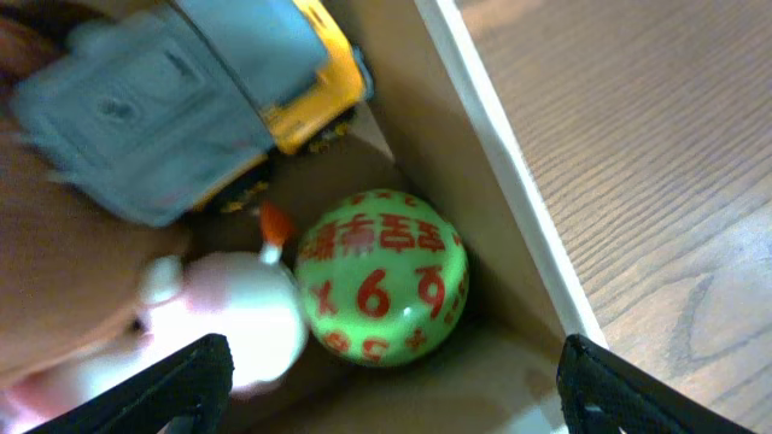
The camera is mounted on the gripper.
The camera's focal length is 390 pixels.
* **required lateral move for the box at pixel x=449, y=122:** Right
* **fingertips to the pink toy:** 66 millimetres
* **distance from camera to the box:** 110 millimetres
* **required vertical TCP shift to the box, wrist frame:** Up: 48 millimetres
